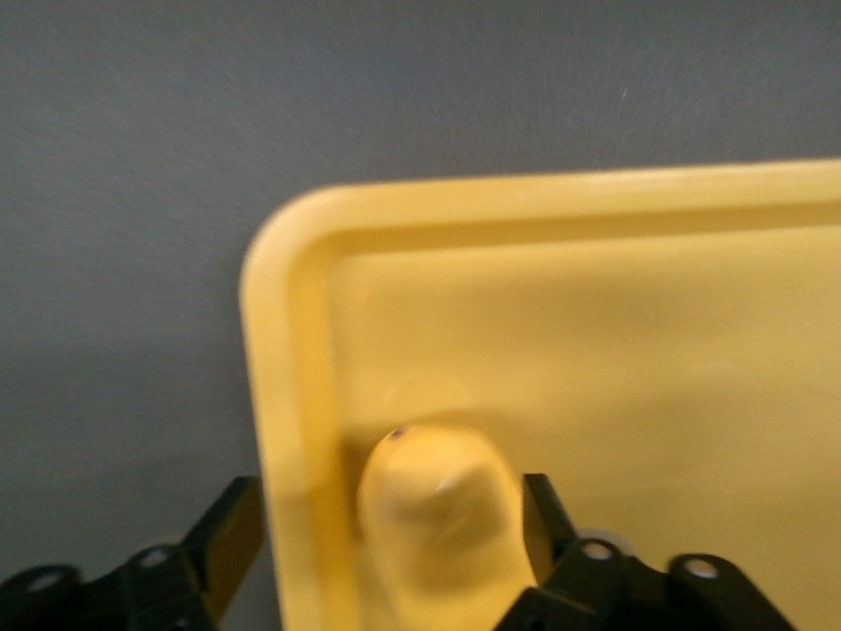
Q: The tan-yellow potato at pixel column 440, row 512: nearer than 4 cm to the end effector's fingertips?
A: Yep.
